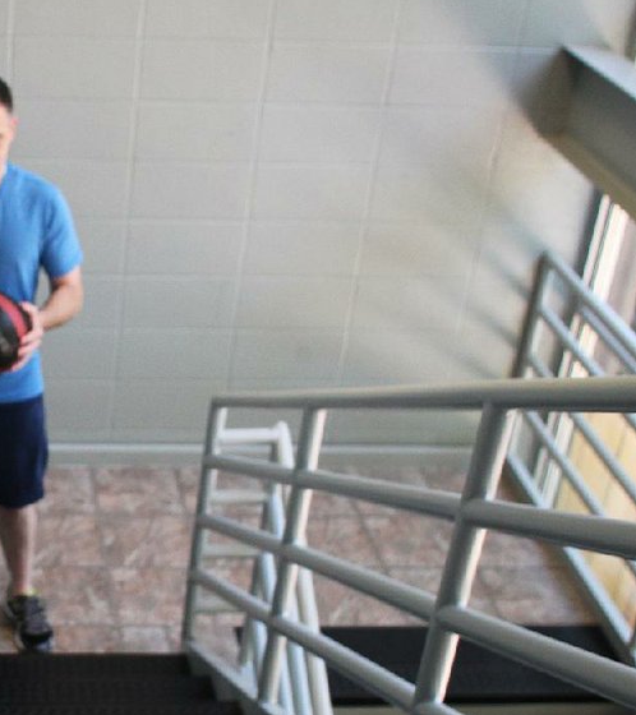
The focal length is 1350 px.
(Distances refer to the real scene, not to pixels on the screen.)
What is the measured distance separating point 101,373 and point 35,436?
49.4 inches

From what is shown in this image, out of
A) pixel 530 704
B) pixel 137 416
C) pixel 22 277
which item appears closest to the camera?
pixel 22 277

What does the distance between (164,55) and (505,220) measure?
1422 millimetres

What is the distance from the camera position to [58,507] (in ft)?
16.3

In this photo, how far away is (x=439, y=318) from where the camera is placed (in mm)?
5207

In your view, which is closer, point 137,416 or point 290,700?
point 290,700

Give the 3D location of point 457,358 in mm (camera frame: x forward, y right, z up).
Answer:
(5301, 546, -3)

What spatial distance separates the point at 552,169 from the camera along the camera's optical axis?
16.4 feet

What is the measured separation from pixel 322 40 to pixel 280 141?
38 cm

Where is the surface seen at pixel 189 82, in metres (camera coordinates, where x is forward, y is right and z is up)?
(4.58, -0.44, 0.93)

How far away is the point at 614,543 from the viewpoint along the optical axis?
1.39 meters

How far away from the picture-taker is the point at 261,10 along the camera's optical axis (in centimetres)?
452

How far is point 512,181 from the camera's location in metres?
5.00

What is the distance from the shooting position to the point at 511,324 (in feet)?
17.3

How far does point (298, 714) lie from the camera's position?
11.1ft

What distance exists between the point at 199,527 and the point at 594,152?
6.36 ft

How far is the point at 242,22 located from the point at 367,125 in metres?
0.59

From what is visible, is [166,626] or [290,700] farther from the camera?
[166,626]

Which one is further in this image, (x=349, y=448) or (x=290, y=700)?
(x=349, y=448)

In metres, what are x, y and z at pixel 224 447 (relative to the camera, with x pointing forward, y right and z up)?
(3.95, -0.28, -0.26)

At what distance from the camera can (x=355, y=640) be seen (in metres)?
4.53

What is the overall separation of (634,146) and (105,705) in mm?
2440

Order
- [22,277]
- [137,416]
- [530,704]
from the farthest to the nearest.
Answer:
[137,416]
[530,704]
[22,277]
